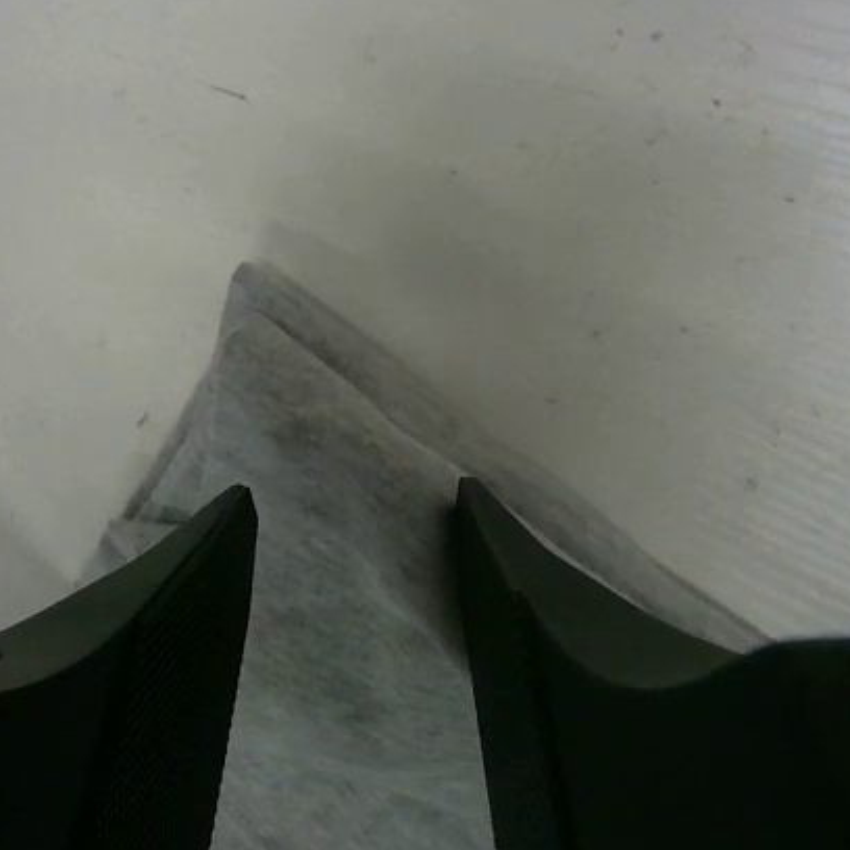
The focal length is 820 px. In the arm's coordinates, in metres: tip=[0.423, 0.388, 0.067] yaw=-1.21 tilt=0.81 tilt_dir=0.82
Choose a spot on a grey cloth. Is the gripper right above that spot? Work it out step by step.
Grey cloth: at (351, 771)
Where the gripper would land: (409, 468)
Gap right in the image ≈ -0.014 m
Gap up in the image ≈ -0.074 m
Image right, in the arm's axes = (cos(yaw), sin(yaw)) = (cos(-1.21), sin(-1.21)) = (0.353, -0.936)
Image up, in the arm's axes = (-sin(yaw), cos(yaw)) = (0.936, 0.353)
Move = gap right * image right + gap up * image up = -0.014 * (0.353, -0.936) + (-0.074) * (0.936, 0.353) = (-0.074, -0.013) m
Goal = tip + move = (0.423, 0.388) + (-0.074, -0.013) = (0.349, 0.375) m
Length of the move = sqrt((-0.074)^2 + (-0.013)^2) = 0.075 m
Lined up (within 0.02 m)? 0.075 >= 0.02, so no
